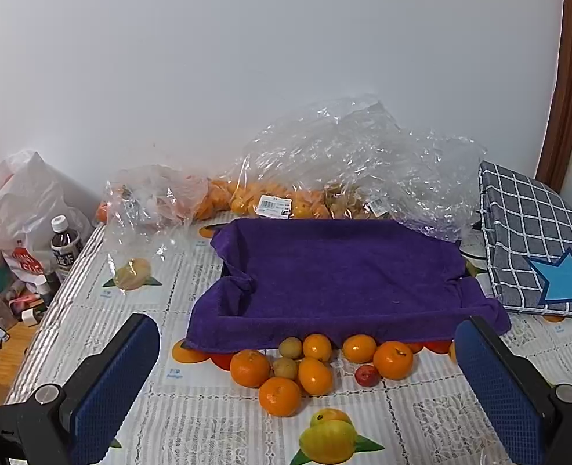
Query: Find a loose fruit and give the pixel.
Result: column 314, row 364
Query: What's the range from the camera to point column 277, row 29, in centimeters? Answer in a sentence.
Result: I'd estimate 55.0 centimeters.
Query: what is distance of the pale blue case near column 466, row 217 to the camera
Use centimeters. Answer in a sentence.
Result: I don't see the pale blue case anywhere in the frame.
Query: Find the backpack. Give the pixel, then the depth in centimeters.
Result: I can't find the backpack in this picture.
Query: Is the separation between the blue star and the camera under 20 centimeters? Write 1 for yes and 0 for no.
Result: 0
